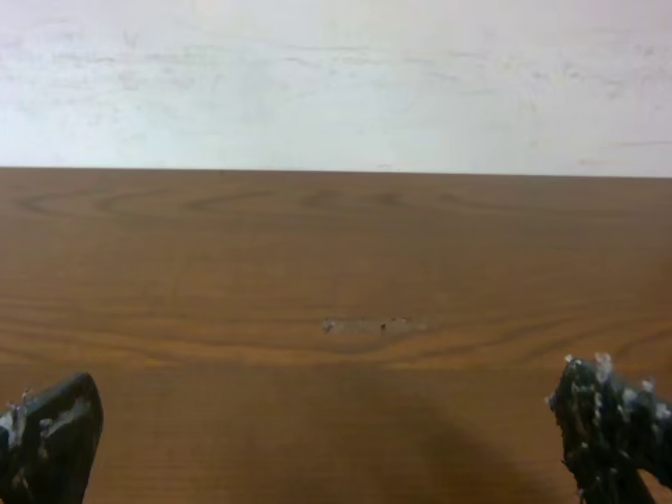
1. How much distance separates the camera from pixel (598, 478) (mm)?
~84 mm
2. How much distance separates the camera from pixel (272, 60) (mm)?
~529 mm
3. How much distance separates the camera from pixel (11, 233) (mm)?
~448 mm
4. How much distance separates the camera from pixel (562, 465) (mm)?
~268 mm
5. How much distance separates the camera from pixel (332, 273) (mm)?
~415 mm
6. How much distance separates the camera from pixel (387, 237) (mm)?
~471 mm
